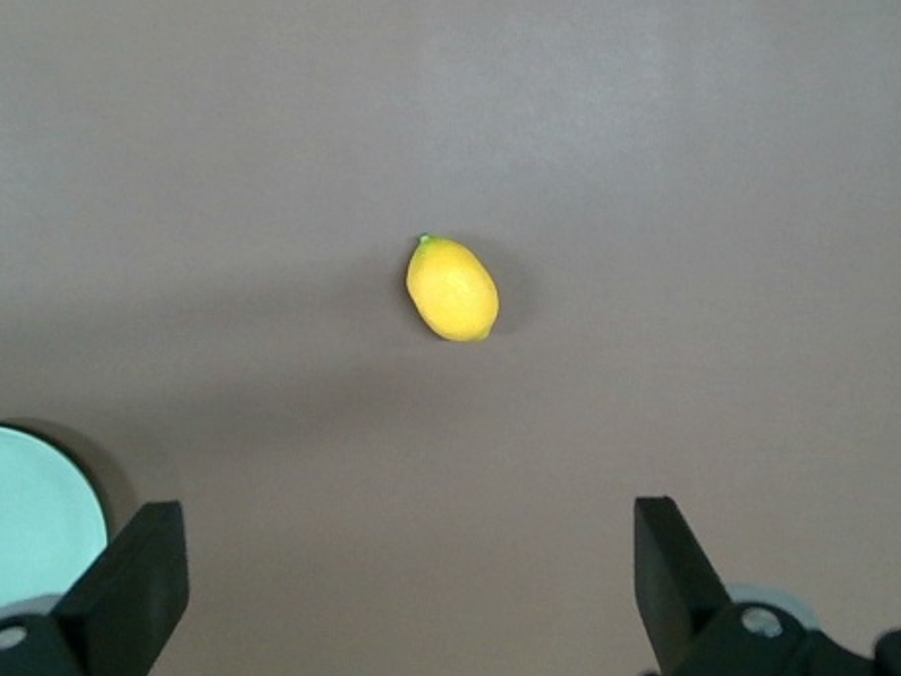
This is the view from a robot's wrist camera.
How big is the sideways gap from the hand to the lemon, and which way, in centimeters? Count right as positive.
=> +0.7
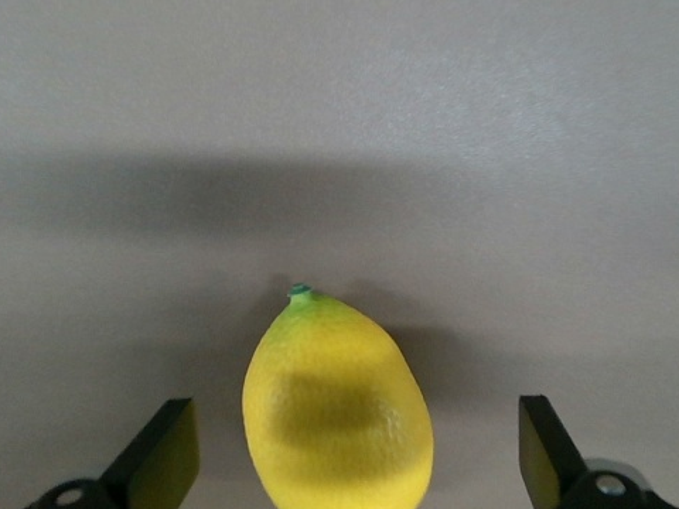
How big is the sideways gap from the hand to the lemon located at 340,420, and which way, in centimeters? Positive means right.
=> -0.6
